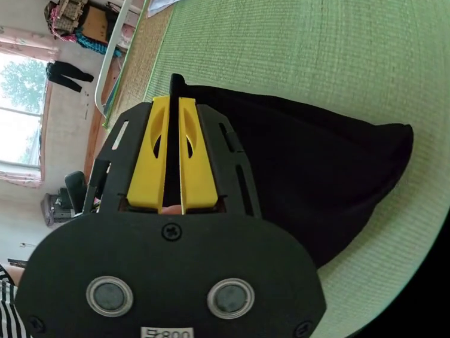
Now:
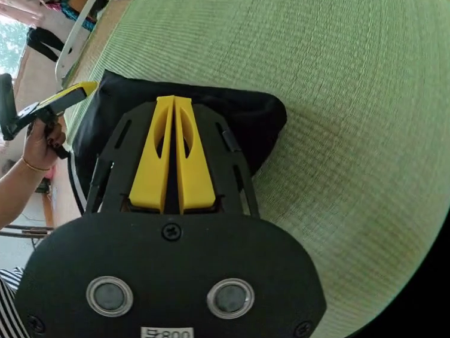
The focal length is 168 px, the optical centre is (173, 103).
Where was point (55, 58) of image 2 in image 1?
[79, 89]
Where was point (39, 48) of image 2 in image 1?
[60, 81]
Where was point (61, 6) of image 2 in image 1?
[77, 36]
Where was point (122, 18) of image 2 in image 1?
[166, 33]
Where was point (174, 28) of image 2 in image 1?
[247, 34]
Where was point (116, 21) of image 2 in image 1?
[159, 38]
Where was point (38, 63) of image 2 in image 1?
[62, 95]
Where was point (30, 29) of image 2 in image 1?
[49, 64]
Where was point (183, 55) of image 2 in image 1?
[271, 59]
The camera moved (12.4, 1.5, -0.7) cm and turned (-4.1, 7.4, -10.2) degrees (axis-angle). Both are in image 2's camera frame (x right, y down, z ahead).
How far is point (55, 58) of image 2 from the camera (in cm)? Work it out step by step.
In image 1: (79, 89)
Lens distortion: too large to triangulate
Estimated depth ≈ 226.1 cm
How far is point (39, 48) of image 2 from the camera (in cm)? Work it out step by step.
In image 1: (60, 81)
Lens distortion: too large to triangulate
Estimated depth ≈ 201.2 cm
